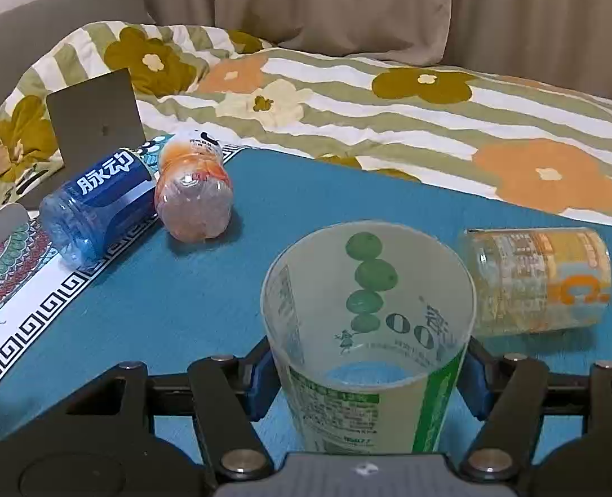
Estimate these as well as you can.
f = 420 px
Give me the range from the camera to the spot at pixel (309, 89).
1034 mm.

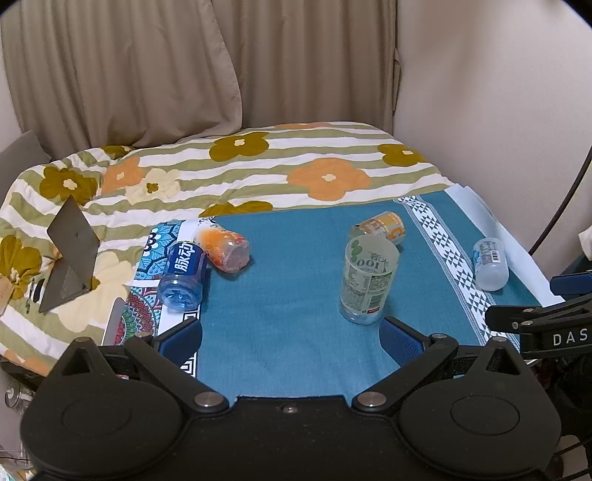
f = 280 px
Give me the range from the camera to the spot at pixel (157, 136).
1326 mm.

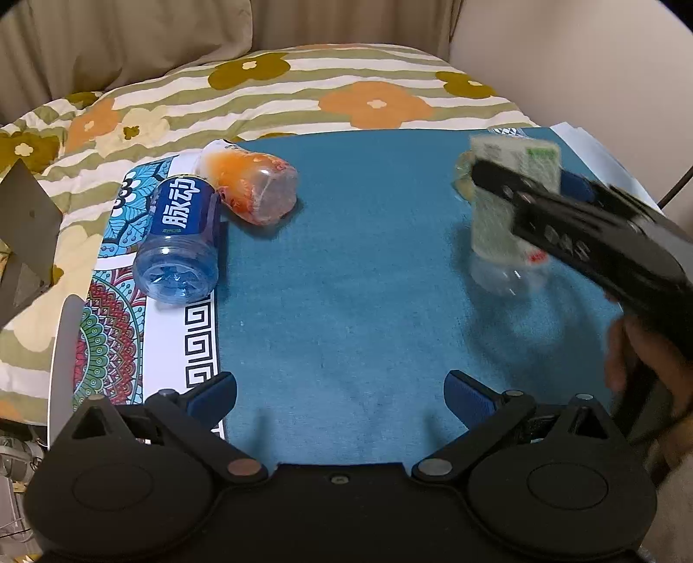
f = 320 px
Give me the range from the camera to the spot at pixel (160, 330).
222 mm.

